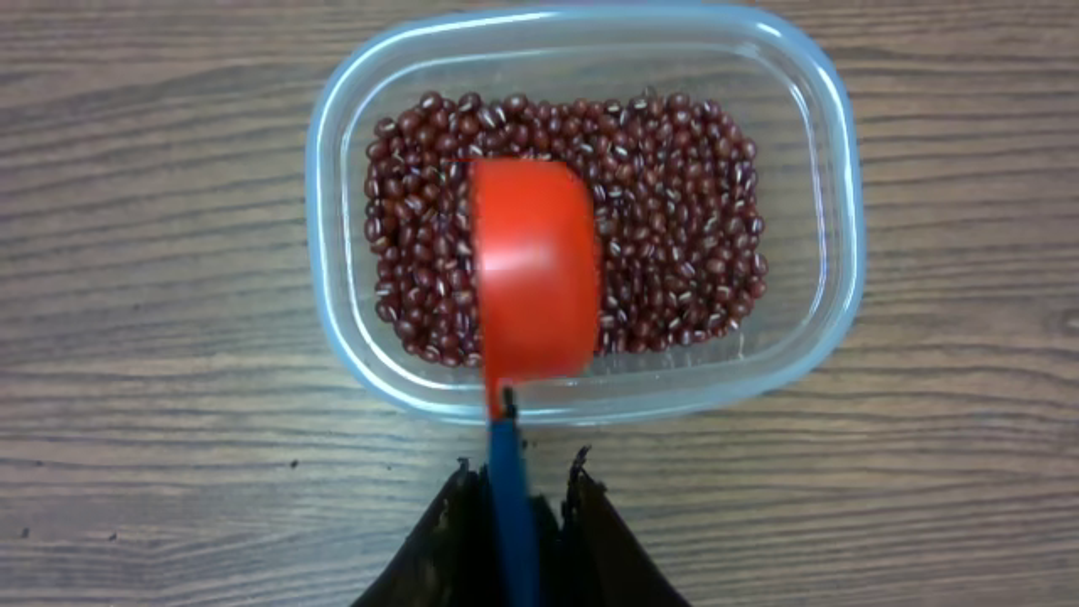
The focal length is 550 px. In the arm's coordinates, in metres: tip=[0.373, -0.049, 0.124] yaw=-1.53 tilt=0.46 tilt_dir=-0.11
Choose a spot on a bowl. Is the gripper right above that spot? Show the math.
Bowl: at (725, 53)
Spot straight below the gripper: (534, 501)
Gap right in the picture ≈ 0.062 m
Gap up in the picture ≈ 0.112 m
Picture right, in the arm's axes = (cos(yaw), sin(yaw)) = (cos(-1.53), sin(-1.53)) = (0.041, -0.999)
Picture up, in the arm's axes = (-sin(yaw), cos(yaw)) = (0.999, 0.041)
Move = gap right · picture right + gap up · picture up = 0.062 · (0.041, -0.999) + 0.112 · (0.999, 0.041) = (0.114, -0.057) m
Goal = tip + move = (0.373, -0.049) + (0.114, -0.057) = (0.487, -0.106) m
Distance to move = √(0.114² + (-0.057)²) = 0.127 m
Lined up (within 0.02 m)? 0.127 ≥ 0.02, so no
